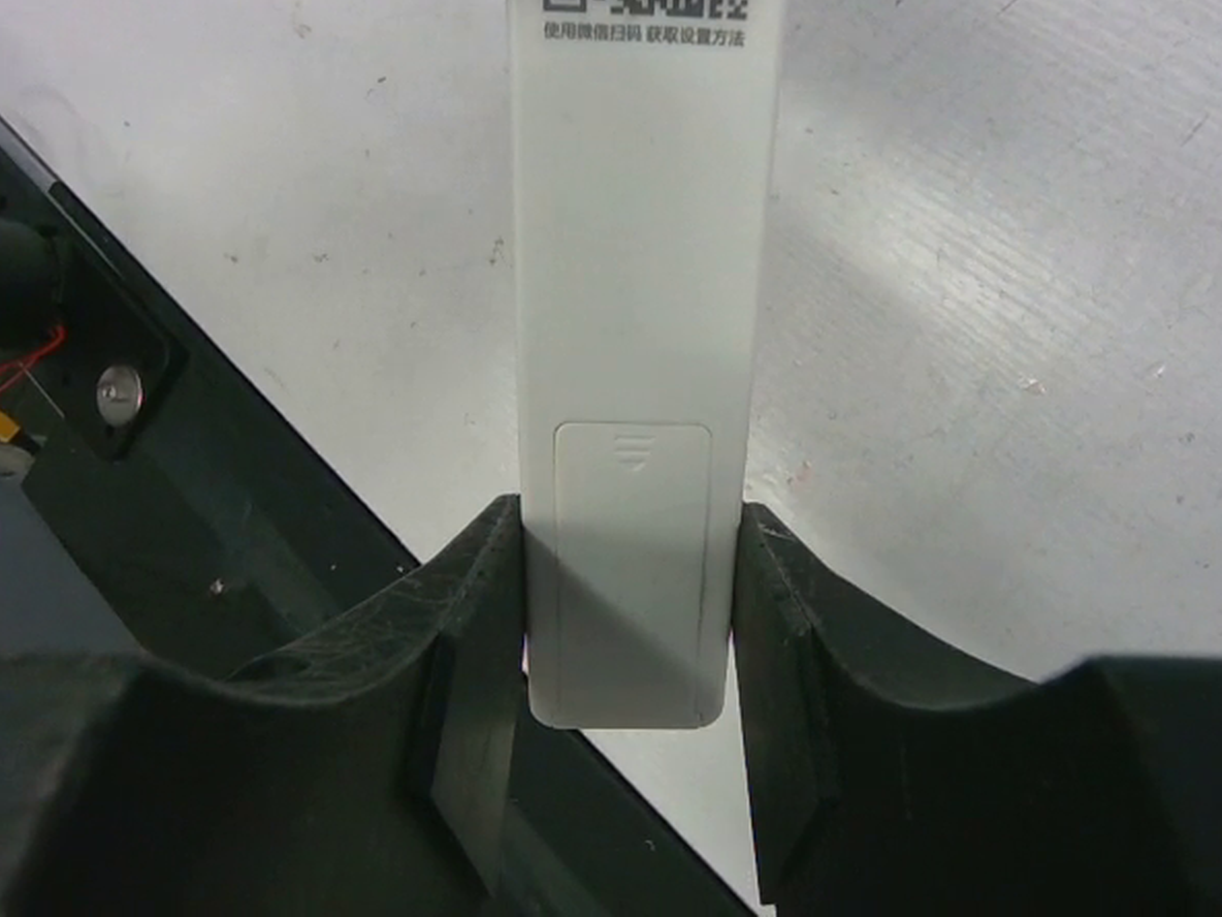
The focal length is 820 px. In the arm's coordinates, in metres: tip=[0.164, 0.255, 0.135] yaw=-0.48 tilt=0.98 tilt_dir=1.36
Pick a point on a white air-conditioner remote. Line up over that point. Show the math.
White air-conditioner remote: pixel (642, 79)
Spot straight below the gripper: (630, 520)
Gap right in the image ≈ 0.020 m
Gap up in the image ≈ 0.060 m
Image right, in the arm's axes = (cos(yaw), sin(yaw)) = (cos(-0.48), sin(-0.48)) = (0.887, -0.462)
Image up, in the arm's axes = (-sin(yaw), cos(yaw)) = (0.462, 0.887)
Move = gap right * image right + gap up * image up = 0.020 * (0.887, -0.462) + 0.060 * (0.462, 0.887) = (0.045, 0.044) m
New position = tip + move = (0.164, 0.255) + (0.045, 0.044) = (0.209, 0.299) m
Length of the move = sqrt(0.045^2 + 0.044^2) = 0.063 m
Lined up already (within 0.02 m)? 0.063 >= 0.02, so no
